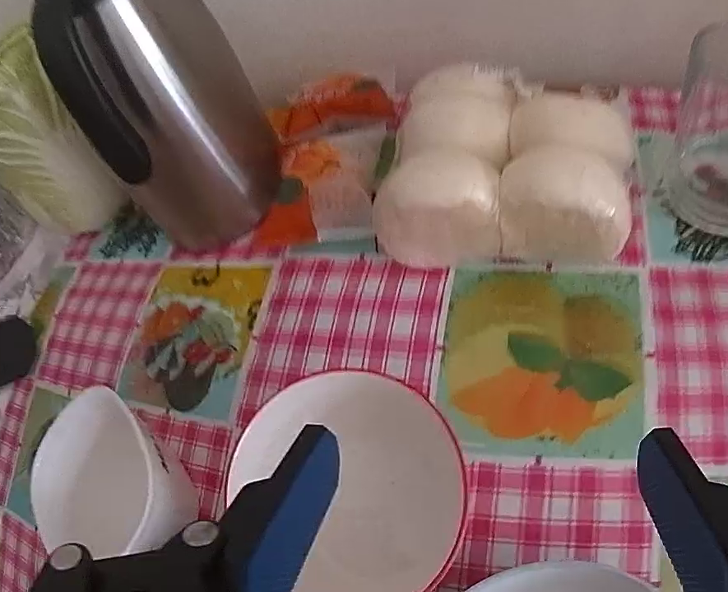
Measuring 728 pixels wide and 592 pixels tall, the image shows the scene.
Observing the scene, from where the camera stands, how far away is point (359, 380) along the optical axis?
22.8 cm

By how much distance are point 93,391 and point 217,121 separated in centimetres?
19.4

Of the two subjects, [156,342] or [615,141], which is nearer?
[615,141]

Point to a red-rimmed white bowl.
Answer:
(360, 482)

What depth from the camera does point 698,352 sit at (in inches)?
9.06

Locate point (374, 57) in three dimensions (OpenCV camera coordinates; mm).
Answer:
(1, -217, 428)

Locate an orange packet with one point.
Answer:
[327, 145]

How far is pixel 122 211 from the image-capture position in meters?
0.467

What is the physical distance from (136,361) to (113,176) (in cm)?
17.2

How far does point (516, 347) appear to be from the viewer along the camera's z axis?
26.9 centimetres

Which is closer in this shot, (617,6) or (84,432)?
(84,432)

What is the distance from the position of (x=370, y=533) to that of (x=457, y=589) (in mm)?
53

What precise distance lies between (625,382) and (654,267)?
80 mm

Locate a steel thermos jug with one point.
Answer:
(146,87)

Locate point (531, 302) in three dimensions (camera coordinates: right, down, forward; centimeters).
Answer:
(9.7, 0.4, 28.1)

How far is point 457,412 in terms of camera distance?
10.42 inches

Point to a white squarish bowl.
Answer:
(97, 470)

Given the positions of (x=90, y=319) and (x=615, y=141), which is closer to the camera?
(x=615, y=141)

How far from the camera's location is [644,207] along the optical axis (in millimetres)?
291

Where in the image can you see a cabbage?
(23,128)

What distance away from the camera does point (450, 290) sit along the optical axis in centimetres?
30.3

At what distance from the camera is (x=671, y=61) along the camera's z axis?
0.340 meters
